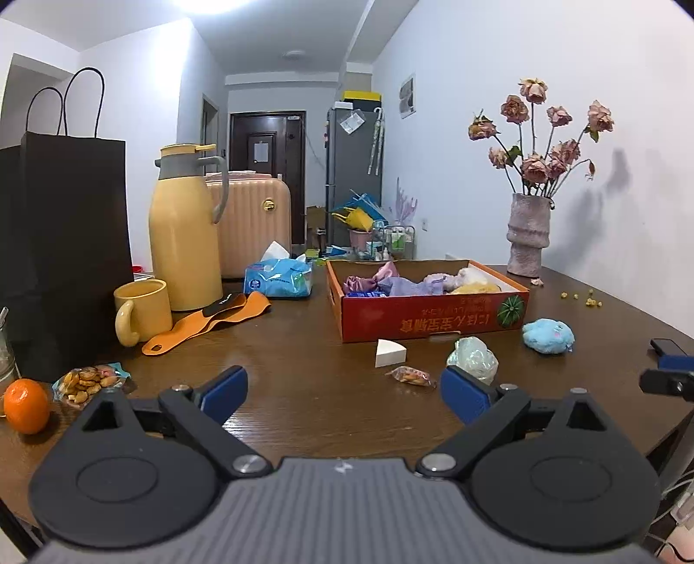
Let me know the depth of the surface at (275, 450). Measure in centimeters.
Roughly 26.8 cm from the viewpoint.

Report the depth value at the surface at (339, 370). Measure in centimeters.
The depth is 40.6 cm.

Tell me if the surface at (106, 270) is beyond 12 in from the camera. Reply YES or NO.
YES

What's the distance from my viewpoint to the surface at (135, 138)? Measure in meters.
That's 2.279 m.

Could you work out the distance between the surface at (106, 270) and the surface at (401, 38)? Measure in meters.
It's about 3.001 m.

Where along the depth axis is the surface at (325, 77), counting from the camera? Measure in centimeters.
Maybe 404.8 cm.

